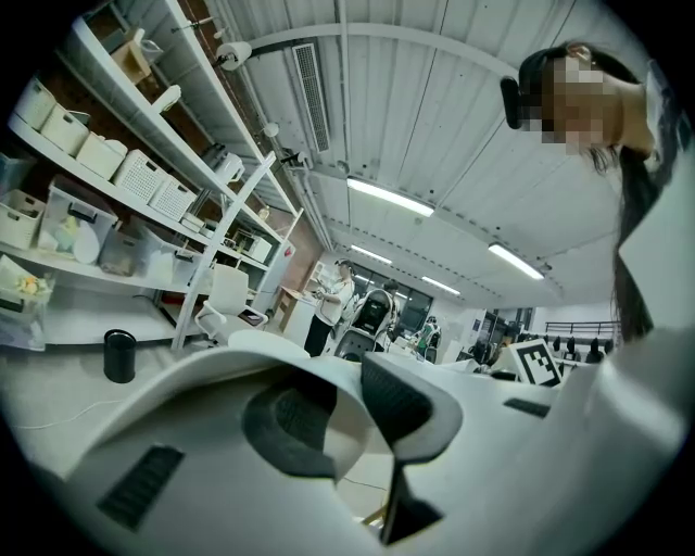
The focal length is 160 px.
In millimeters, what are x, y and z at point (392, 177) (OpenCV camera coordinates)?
(632, -1398, 2101)

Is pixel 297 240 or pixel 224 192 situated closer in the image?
pixel 224 192

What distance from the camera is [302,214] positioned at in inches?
139.67

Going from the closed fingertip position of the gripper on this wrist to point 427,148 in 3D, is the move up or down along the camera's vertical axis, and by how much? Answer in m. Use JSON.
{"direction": "up", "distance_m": 1.458}

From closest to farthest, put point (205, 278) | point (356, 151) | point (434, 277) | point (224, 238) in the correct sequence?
point (205, 278) < point (224, 238) < point (356, 151) < point (434, 277)

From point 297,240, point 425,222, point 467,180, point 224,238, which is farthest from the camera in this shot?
point 297,240

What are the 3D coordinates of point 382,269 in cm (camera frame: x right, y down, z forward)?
(108.2, -16.6, 507.2)

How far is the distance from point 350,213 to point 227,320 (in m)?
3.148

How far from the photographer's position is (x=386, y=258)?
14.596 ft

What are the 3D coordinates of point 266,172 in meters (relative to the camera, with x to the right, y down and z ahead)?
(-0.772, -0.977, 1.309)

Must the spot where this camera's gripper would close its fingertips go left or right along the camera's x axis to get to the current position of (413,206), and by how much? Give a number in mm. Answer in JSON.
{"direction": "right", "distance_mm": 828}

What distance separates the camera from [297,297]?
125.93 inches

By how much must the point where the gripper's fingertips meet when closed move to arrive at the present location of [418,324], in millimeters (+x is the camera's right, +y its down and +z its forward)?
(2212, 1500, 4723)

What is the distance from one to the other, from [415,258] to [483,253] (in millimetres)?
1729

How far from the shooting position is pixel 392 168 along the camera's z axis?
76.92 inches

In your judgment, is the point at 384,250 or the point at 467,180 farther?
the point at 384,250

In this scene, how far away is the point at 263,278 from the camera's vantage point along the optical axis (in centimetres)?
203.2

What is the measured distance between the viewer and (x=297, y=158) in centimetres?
171.4

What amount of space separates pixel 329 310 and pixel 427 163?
7.257ft

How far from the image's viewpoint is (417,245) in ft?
11.821

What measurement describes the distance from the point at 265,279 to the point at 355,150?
212.5 cm

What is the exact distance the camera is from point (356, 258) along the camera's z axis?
16.557 ft

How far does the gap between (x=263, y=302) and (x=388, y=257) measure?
3.390m

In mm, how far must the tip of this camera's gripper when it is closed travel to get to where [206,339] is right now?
1552

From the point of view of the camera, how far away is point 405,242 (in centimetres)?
373.3

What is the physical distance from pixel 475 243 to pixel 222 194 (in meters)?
3.634

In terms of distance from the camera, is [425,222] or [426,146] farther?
[425,222]
